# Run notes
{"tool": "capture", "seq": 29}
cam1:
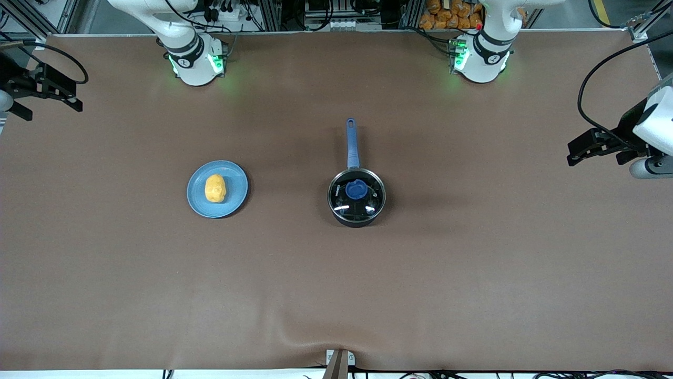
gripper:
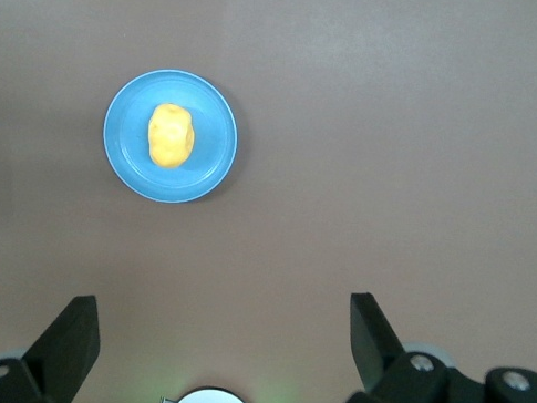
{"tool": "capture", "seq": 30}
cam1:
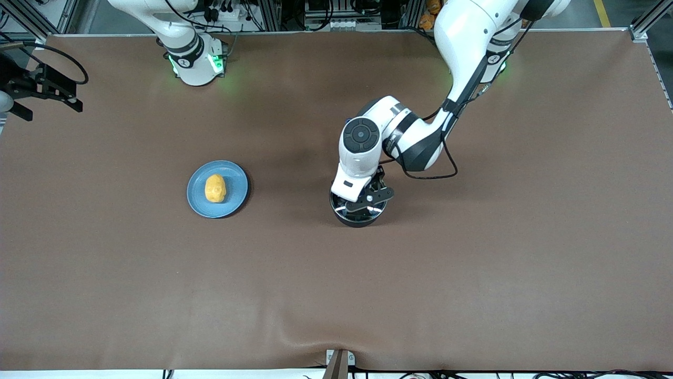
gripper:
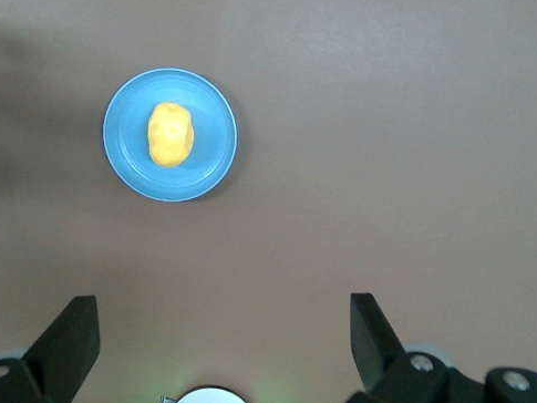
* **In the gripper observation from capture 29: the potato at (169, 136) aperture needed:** 6.6 cm.
